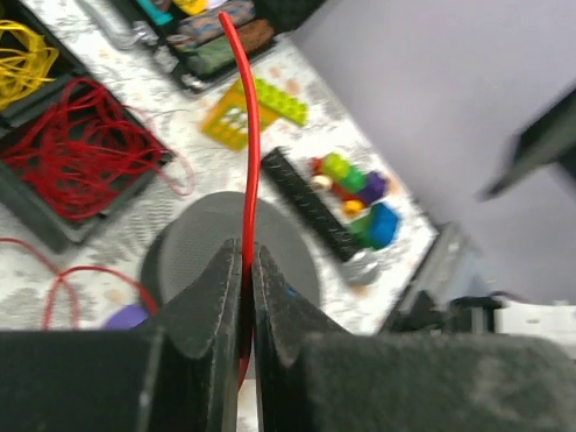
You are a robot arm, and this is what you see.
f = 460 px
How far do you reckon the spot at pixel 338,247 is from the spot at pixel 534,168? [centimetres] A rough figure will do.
43cm
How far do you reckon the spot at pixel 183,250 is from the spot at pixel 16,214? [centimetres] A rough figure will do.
16cm
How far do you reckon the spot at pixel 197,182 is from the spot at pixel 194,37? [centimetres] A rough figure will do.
20cm
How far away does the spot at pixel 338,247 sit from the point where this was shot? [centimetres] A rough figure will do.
64cm
